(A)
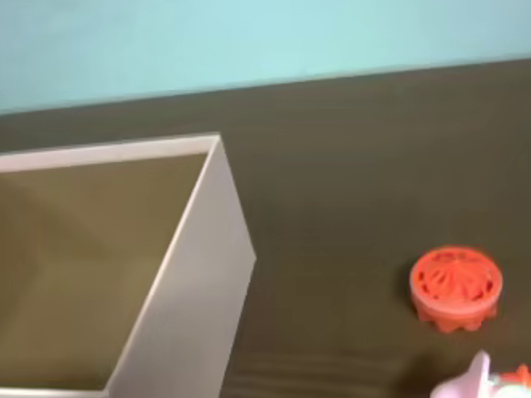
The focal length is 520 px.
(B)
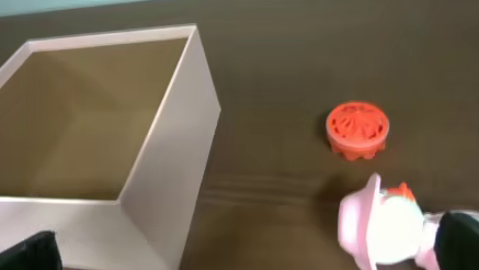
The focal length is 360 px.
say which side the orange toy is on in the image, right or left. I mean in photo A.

right

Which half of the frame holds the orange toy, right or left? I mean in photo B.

right

